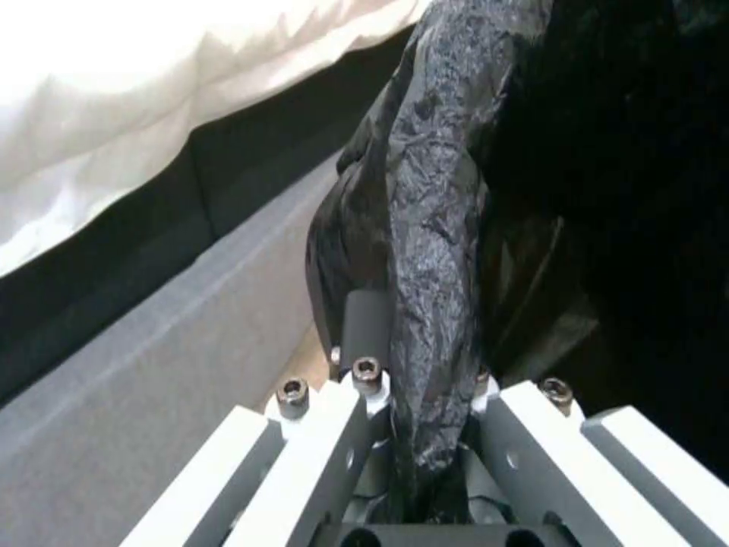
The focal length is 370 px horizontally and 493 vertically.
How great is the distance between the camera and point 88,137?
24.2 cm

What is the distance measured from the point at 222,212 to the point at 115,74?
17.9 centimetres

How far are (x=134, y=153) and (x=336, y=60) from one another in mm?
249

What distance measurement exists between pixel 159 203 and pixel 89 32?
0.136m

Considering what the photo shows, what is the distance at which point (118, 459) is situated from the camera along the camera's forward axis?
355 mm

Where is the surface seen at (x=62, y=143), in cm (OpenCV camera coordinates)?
(-19.1, -6.3, 23.2)

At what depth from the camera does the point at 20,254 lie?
0.794 feet

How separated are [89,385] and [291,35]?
299 mm

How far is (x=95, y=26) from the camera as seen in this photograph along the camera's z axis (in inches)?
8.80

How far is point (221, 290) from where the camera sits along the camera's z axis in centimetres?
40.8

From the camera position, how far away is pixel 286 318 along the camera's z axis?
53.3 centimetres

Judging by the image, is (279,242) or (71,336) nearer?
(71,336)

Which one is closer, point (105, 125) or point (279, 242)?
point (105, 125)

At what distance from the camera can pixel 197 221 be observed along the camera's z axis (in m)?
0.384

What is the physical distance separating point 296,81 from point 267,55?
6.3 cm

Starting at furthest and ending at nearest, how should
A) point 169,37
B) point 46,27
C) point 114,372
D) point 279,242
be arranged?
1. point 279,242
2. point 114,372
3. point 169,37
4. point 46,27

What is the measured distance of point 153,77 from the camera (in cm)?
25.9

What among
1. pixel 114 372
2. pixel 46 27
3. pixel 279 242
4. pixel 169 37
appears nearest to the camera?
pixel 46 27

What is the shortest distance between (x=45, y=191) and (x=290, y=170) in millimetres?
279

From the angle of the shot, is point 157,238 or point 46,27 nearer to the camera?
point 46,27

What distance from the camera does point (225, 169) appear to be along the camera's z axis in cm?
39.4

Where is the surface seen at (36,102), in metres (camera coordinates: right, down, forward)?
(-0.188, -0.075, 0.210)

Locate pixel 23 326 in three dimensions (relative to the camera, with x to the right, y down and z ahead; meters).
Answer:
(-0.259, 0.027, 0.279)
